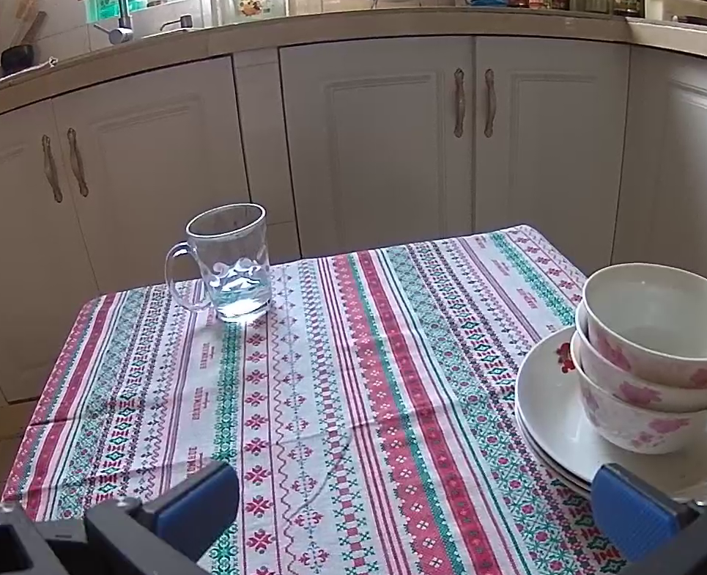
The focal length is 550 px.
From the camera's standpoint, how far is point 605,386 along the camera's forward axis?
0.903 feet

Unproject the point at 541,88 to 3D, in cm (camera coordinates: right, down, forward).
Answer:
(38.3, -42.9, 105.4)

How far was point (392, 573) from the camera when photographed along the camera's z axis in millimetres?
275

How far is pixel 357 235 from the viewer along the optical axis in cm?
115.9

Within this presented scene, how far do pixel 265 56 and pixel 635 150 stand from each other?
0.822 metres

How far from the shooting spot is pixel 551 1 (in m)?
1.241

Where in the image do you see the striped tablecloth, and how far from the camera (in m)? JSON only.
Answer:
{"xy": [306, 403], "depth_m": 0.418}

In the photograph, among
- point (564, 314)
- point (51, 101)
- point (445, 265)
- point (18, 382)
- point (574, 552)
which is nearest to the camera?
point (574, 552)

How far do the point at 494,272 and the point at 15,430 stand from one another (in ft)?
4.283

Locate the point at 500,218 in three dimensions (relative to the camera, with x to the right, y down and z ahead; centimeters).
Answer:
(32.6, -15.9, 118.8)

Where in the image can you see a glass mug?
(227, 262)

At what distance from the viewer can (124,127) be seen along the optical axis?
3.202ft

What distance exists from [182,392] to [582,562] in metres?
0.339

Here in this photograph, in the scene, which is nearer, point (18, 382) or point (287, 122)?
point (287, 122)

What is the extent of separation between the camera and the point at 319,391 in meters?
0.432

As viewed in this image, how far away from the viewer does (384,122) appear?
105.8 centimetres

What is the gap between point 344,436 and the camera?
0.379 meters

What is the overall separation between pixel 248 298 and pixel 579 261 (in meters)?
0.996

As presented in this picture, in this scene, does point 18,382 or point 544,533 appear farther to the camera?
point 18,382
